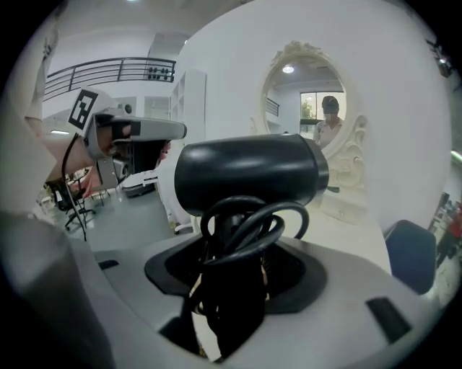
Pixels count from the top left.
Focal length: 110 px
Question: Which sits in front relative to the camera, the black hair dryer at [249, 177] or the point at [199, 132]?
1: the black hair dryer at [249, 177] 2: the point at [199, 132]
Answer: 1

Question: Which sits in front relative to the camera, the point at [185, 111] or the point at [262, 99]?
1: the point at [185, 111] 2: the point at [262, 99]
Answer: 2

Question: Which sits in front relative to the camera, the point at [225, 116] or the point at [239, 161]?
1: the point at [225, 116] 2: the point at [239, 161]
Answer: 2

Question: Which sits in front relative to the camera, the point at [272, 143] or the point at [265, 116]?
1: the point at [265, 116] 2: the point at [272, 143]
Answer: 2

